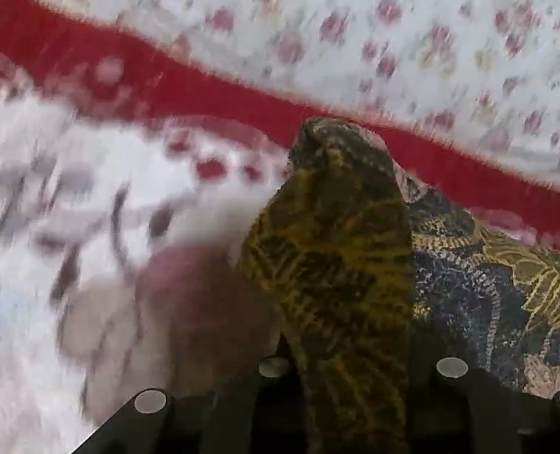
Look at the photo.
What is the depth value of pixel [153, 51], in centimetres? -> I'd say 35.6 cm.
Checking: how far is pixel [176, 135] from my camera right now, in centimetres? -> It's roughly 30.2 cm from the lens.
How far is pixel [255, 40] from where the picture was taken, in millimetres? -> Close to 366 mm.
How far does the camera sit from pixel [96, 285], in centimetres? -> Estimated at 21.5 cm.
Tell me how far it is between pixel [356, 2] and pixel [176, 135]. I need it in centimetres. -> Around 21.4 cm.
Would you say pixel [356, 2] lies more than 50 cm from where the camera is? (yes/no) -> No
